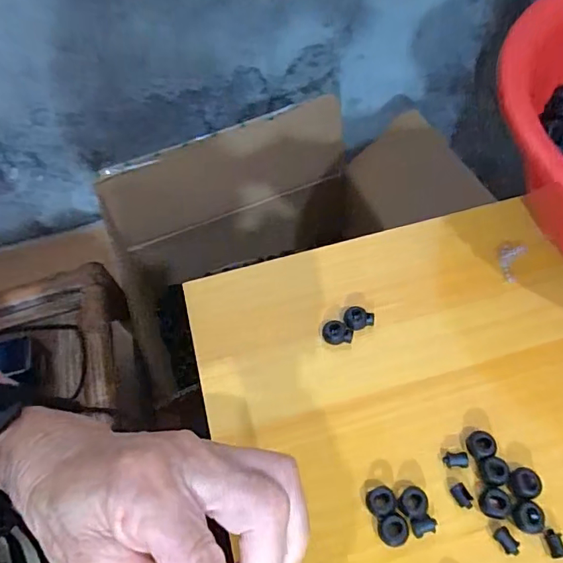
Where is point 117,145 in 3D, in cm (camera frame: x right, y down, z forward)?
(-31.3, -26.0, 93.4)

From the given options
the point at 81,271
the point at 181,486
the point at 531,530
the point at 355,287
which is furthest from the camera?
the point at 81,271

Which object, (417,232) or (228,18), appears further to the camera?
(228,18)

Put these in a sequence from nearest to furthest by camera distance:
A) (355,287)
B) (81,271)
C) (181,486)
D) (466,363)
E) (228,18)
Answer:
(181,486), (466,363), (355,287), (81,271), (228,18)

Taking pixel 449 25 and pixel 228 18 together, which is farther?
pixel 449 25

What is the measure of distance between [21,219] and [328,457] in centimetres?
96.0

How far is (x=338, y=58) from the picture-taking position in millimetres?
916

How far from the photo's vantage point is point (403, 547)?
0.29 m

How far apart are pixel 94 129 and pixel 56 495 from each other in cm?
83.4

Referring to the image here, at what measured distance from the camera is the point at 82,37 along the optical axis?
2.573ft

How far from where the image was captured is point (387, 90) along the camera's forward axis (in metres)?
1.00

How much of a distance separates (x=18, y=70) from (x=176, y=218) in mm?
345

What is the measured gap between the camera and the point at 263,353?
1.189 ft

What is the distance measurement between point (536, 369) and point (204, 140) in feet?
1.80

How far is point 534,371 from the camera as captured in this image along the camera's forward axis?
0.34 meters

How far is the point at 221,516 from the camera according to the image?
0.19 meters

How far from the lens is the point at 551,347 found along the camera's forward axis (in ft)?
1.15

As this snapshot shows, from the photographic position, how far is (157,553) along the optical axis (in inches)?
6.90

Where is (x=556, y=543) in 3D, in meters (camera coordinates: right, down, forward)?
(0.158, 0.150, 0.281)

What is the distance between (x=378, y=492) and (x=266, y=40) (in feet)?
2.58

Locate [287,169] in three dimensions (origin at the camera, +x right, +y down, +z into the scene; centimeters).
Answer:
(1.1, -18.6, 81.6)

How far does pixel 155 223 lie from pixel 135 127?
0.793 ft

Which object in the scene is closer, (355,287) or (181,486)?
(181,486)
